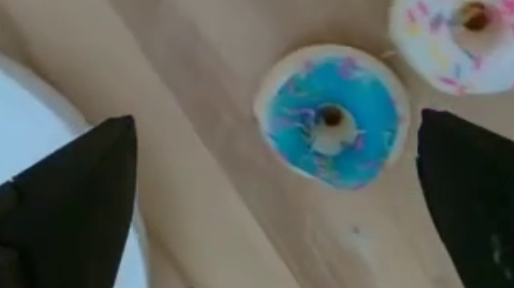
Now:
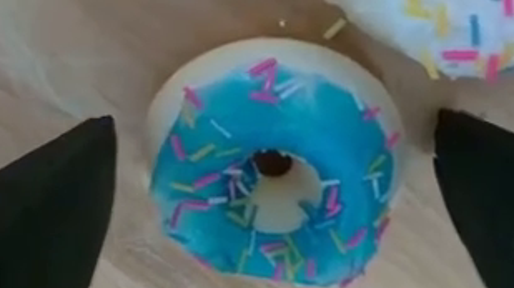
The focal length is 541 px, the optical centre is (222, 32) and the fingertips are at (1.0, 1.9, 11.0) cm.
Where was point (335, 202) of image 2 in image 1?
[361, 143]
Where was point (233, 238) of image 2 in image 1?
[300, 148]
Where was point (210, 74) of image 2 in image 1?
[317, 56]
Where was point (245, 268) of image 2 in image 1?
[301, 165]
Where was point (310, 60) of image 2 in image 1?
[371, 65]
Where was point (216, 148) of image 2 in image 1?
[310, 94]
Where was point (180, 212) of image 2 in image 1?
[279, 123]
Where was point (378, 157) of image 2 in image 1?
[391, 124]
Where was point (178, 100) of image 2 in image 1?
[299, 64]
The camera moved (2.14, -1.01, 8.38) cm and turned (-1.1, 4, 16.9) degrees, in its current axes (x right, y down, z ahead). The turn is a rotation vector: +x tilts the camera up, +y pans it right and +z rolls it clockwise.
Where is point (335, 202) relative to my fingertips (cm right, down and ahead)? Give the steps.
Match in image 1: (361, 143)
Lens distortion: small
Without the rotation = (361, 143) rotated by (1.1, -4, -16.9) degrees = (346, 92)
Parallax in y = 92 − 202 = -110 px
Pixels from centre = 92 − 32 = 60 px
Depth = (focal length × move down − pixels from centre × move ahead) / parallax = (541 × (-1.01) − 60 × 8.38) / (-110) = (-546.41 − 502.8) / (-110) = -1049.21 / (-110) = 9.5 cm
Right of the camera = (x − centre x) × depth / focal length = (335 − 222) × 9.5 / 541 = 2.0 cm
Down from the camera = (y − centre y) × depth / focal length = (202 − 32) × 9.5 / 541 = 3.0 cm
From the fingertips = (right, down, depth) − fingertips = (2.0, 3.0, 9.5) − (1.0, 1.9, 11.0) = (1.0, 1.1, -1.5) cm
Is that point where the fingertips would close? yes
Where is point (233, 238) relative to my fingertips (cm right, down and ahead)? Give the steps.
Match in image 1: (300, 148)
Lens distortion: small
Without the rotation = (300, 148) rotated by (1.1, -4, -16.9) degrees = (290, 114)
Parallax in y = 114 − 238 = -124 px
Pixels from centre = 114 − 32 = 82 px
Depth = (focal length × move down − pixels from centre × move ahead) / parallax = (541 × (-1.01) − 82 × 8.38) / (-124) = (-546.41 − 687.16) / (-124) = -1233.57 / (-124) = 9.9 cm
Right of the camera = (x − centre x) × depth / focal length = (233 − 222) × 9.9 / 541 = 0.2 cm
Down from the camera = (y − centre y) × depth / focal length = (238 − 32) × 9.9 / 541 = 3.8 cm
From the fingertips = (right, down, depth) − fingertips = (0.2, 3.8, 9.9) − (1.0, 1.9, 11.0) = (-0.8, 1.9, -1.1) cm
Is that point where the fingertips would close? maybe
